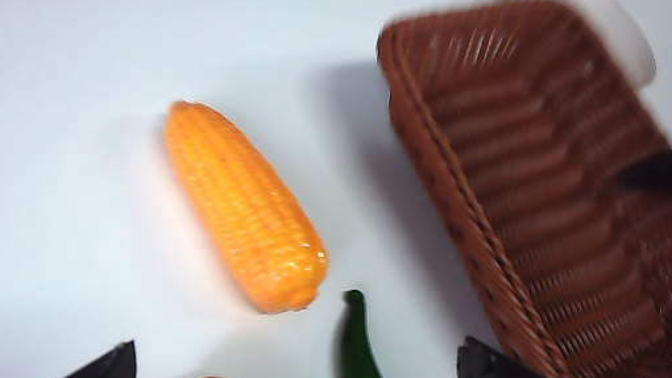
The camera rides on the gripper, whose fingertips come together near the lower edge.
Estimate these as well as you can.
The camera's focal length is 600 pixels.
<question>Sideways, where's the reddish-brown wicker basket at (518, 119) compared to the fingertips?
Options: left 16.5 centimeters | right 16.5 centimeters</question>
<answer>right 16.5 centimeters</answer>
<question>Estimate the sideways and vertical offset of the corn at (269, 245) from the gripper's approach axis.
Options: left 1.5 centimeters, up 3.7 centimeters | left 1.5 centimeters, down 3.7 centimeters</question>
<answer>left 1.5 centimeters, down 3.7 centimeters</answer>
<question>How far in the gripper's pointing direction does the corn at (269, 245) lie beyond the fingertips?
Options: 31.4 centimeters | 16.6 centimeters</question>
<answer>16.6 centimeters</answer>
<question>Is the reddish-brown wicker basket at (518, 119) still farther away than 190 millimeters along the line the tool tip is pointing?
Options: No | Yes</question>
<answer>Yes</answer>
